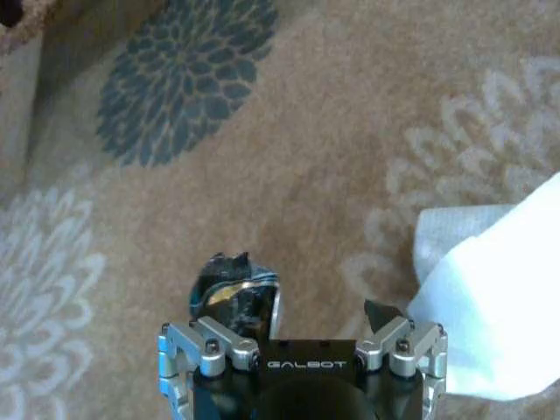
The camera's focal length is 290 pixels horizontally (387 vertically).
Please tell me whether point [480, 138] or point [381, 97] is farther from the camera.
That would be point [381, 97].
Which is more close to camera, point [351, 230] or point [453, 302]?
That would be point [453, 302].
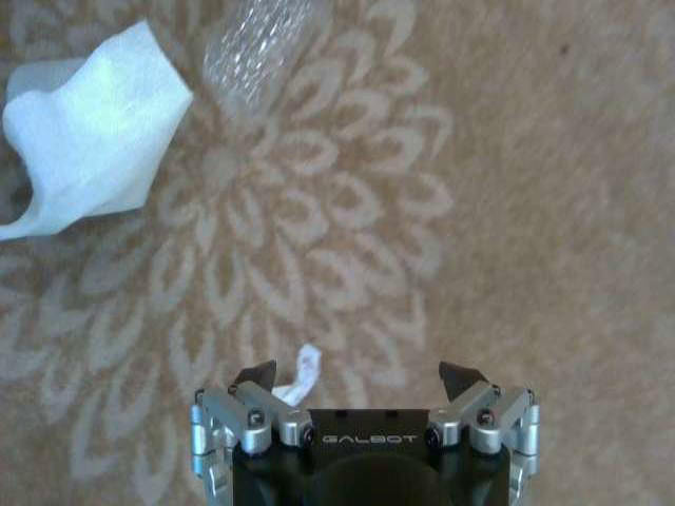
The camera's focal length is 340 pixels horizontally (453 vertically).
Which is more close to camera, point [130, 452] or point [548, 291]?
That would be point [130, 452].
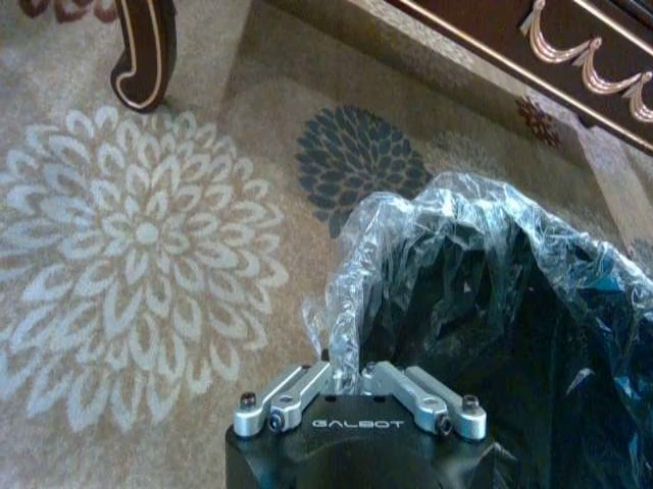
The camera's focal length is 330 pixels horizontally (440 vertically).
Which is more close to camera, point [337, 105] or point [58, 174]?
That would be point [58, 174].
